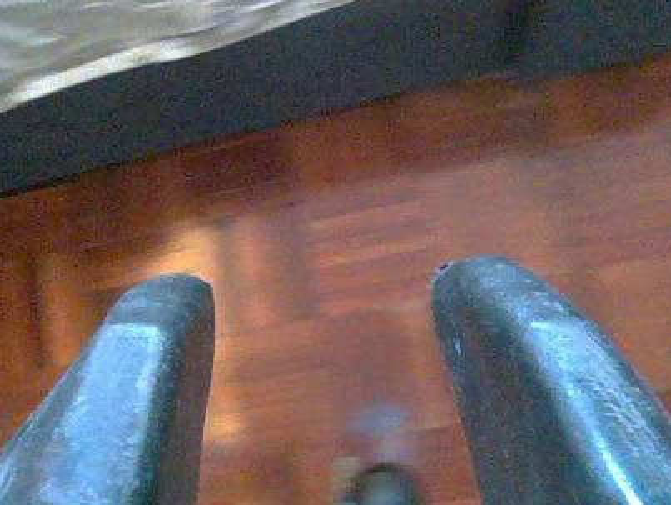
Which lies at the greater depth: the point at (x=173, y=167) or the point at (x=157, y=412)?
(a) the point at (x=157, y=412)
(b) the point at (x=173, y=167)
b
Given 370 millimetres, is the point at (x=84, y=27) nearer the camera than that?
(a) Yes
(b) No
b
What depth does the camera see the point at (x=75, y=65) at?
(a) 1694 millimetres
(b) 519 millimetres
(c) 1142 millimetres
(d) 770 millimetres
b
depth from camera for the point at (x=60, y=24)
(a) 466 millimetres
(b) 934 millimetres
a
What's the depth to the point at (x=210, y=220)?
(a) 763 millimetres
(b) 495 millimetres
a
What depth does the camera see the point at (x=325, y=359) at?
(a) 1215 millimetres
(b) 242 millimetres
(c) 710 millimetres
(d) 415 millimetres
c
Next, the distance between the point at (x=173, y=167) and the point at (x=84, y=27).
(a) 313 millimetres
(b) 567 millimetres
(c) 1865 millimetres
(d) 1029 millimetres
a
